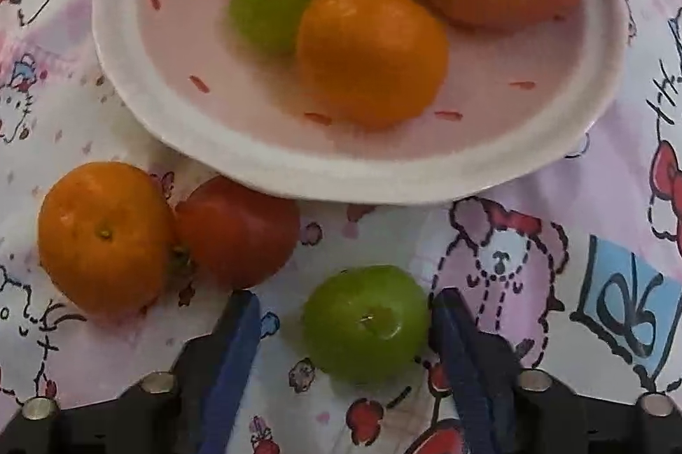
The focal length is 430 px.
In the camera image, which one lacks the other on its right side: the small orange located at (106, 236) or the green fruit located at (366, 323)?

The green fruit

If I'm looking into the lens and want the green fruit located at (366, 323) moved next to the small orange located at (106, 236), do I move it to my left or right?

Right

